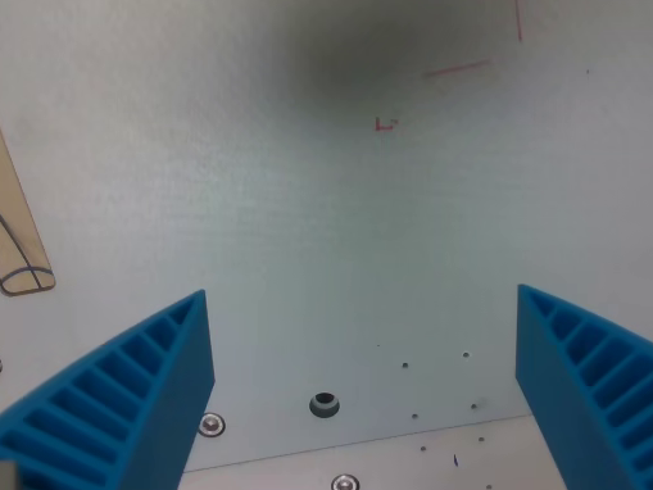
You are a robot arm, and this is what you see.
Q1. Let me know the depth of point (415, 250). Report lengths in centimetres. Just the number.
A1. 43.3

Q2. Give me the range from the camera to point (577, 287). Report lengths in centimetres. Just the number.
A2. 44.2

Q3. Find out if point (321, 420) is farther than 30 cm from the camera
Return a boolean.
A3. true

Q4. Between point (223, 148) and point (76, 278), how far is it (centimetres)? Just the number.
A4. 11.4

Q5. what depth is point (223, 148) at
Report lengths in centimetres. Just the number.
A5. 41.2

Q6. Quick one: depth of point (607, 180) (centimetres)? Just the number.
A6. 41.7

